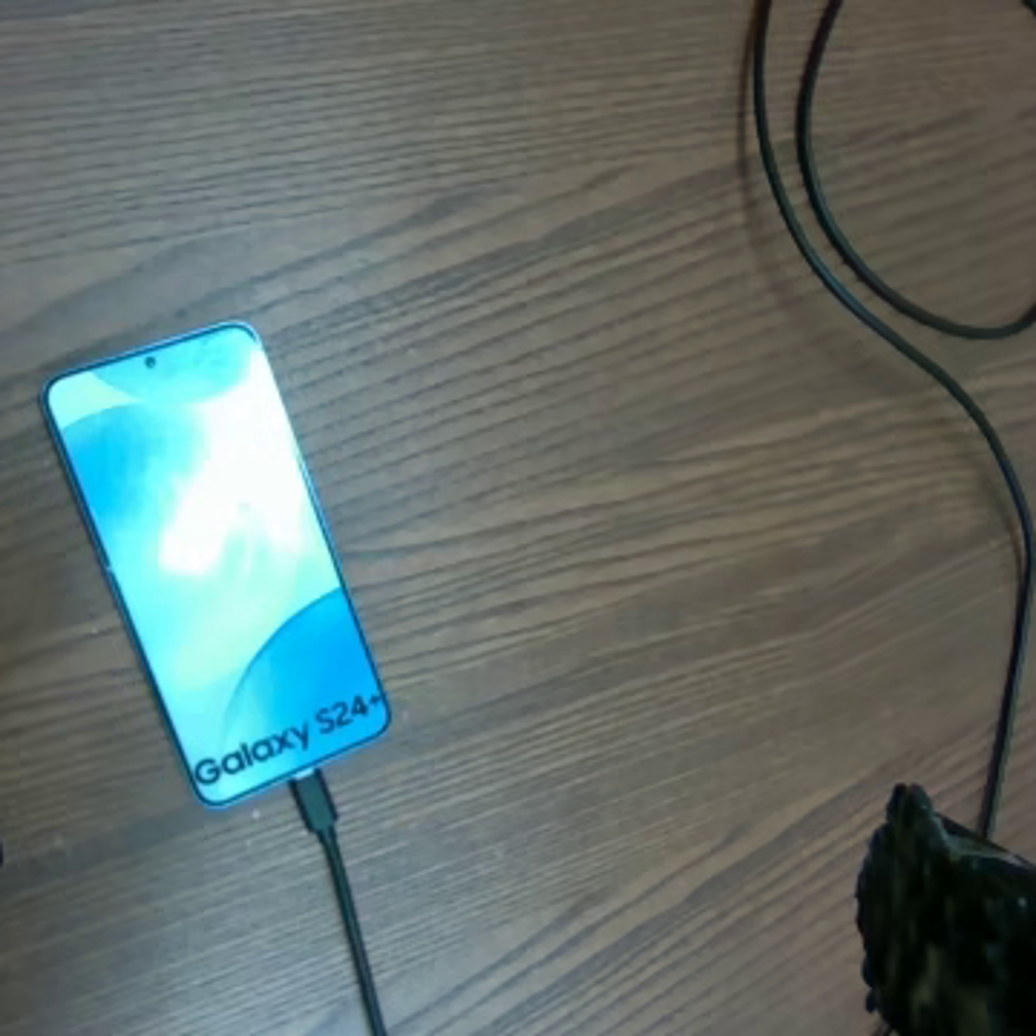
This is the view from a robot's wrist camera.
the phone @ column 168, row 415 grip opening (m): 0.074
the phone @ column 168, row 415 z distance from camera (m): 0.317
